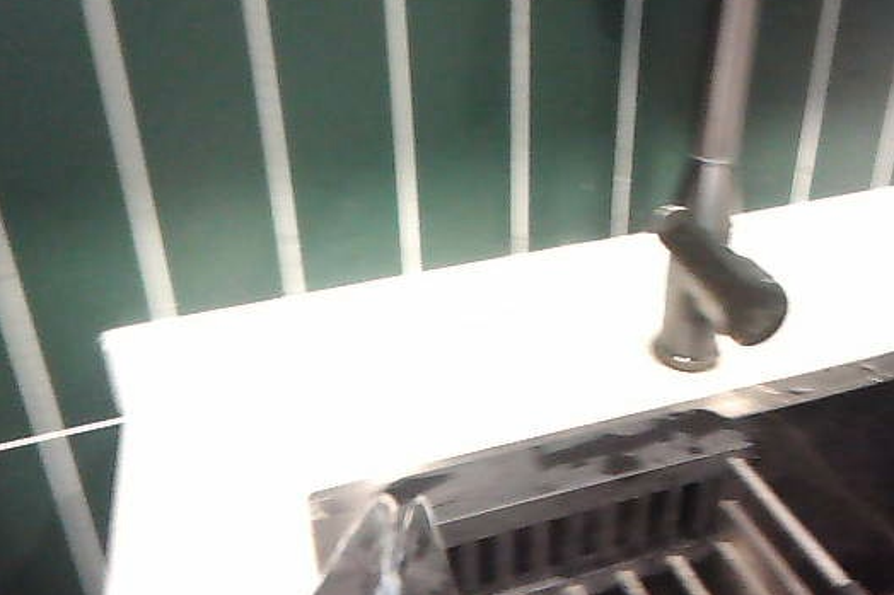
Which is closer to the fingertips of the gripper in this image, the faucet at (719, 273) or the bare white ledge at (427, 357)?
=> The faucet.
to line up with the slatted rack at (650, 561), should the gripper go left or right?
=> Right.
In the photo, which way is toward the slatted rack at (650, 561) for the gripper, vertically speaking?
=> Down.
